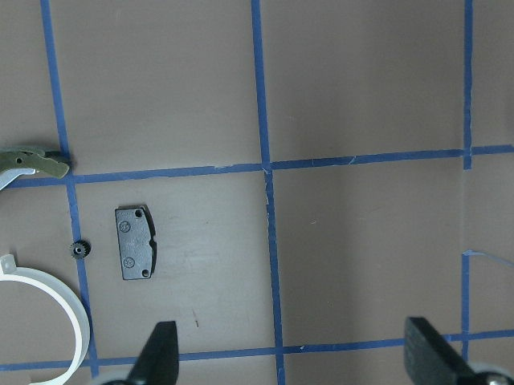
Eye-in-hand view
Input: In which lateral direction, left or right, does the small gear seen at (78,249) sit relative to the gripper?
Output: Hmm, left.
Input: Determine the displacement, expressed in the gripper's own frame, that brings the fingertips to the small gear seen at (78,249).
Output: You'd move 9.3 inches to the left, 1.8 inches down and 11.5 inches forward.
